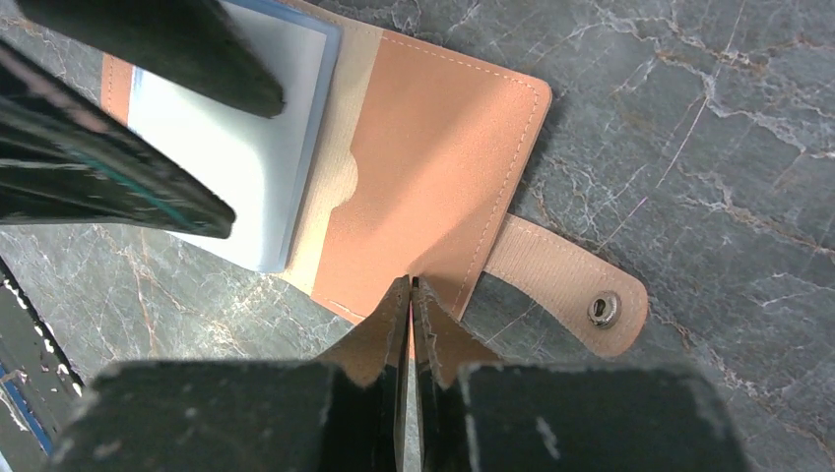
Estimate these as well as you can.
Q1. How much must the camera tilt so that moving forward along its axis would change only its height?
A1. 24 deg.

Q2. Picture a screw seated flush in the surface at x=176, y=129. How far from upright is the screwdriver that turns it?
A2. 11 deg.

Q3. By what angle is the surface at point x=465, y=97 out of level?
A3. 0 deg.

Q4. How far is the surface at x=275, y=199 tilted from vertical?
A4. 58 deg.

